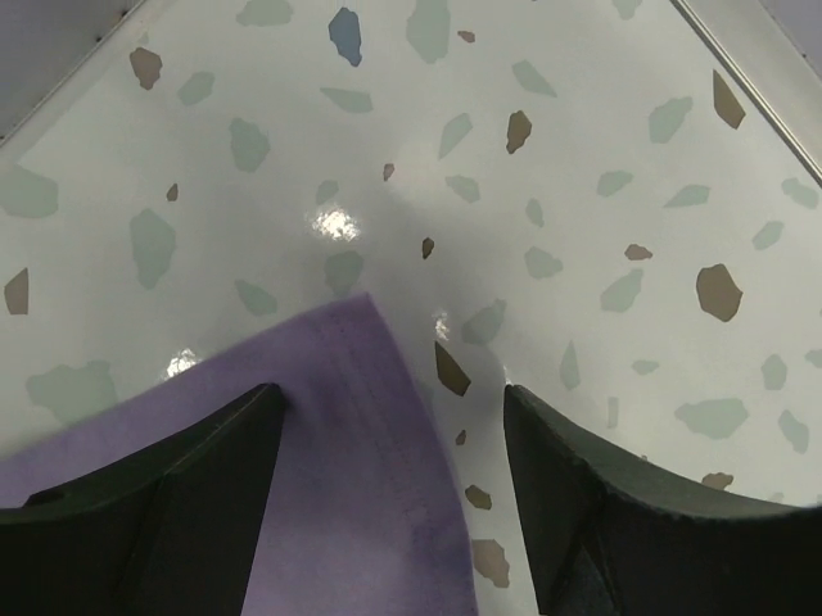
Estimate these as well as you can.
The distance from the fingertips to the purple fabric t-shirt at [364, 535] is 4.9 cm.
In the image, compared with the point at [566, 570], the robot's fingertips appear higher.
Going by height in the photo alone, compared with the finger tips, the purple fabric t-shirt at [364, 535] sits lower.
